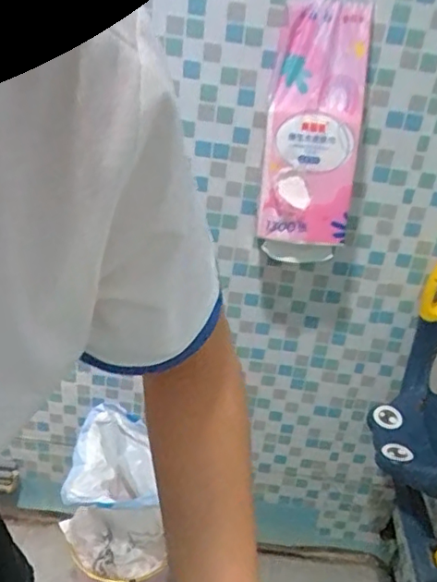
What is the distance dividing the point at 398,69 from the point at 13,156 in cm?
86.6

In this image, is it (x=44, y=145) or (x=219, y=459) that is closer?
(x=44, y=145)

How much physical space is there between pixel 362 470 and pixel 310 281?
48.2cm

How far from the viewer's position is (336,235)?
964 mm

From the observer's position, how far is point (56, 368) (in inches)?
12.47

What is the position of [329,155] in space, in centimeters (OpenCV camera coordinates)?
(17.2, -20.9, 92.2)

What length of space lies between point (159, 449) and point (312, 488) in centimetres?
100.8

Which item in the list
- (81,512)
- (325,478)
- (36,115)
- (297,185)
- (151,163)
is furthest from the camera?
(325,478)

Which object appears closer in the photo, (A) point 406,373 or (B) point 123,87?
(B) point 123,87

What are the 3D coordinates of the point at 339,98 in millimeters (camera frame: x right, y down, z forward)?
(183, -290, 903)

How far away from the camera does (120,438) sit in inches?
49.13

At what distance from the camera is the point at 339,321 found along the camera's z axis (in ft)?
3.789

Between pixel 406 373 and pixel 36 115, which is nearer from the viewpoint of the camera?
pixel 36 115

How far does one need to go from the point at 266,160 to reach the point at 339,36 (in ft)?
0.677

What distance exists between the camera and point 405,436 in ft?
3.624

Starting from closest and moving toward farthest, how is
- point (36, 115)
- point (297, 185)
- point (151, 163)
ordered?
point (36, 115), point (151, 163), point (297, 185)

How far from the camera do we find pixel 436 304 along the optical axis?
106.5 centimetres

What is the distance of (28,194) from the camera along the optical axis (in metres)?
0.251

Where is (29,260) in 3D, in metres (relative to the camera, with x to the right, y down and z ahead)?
(-0.084, -0.013, 0.265)

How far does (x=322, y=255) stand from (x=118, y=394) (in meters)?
0.553

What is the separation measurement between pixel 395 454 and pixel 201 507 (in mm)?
638

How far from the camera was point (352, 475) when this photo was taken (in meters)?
1.318

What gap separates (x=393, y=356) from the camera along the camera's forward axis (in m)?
1.166
